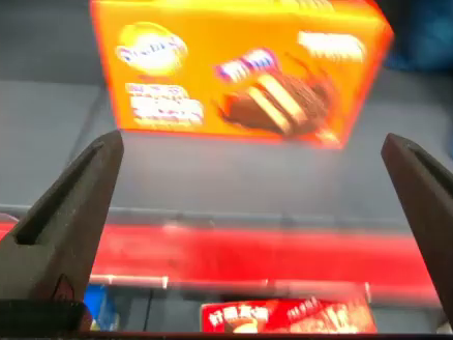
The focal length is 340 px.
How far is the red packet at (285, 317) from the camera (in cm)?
47.9
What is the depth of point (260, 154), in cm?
24.8
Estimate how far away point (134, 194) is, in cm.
21.7
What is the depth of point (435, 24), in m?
0.31
